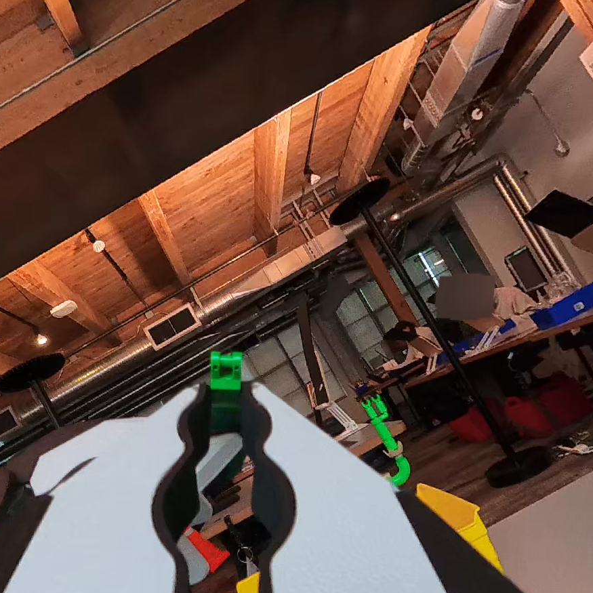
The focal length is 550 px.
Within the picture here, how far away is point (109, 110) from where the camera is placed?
3.11 metres

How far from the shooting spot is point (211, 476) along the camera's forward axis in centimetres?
15.6

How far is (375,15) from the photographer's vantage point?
331.3cm

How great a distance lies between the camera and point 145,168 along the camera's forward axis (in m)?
3.04

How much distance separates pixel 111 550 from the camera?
0.240 feet

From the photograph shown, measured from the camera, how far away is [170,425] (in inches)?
4.23

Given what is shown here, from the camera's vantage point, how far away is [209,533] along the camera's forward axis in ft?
6.73

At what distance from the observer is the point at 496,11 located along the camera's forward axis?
454.5 centimetres

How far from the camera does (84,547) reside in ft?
0.24
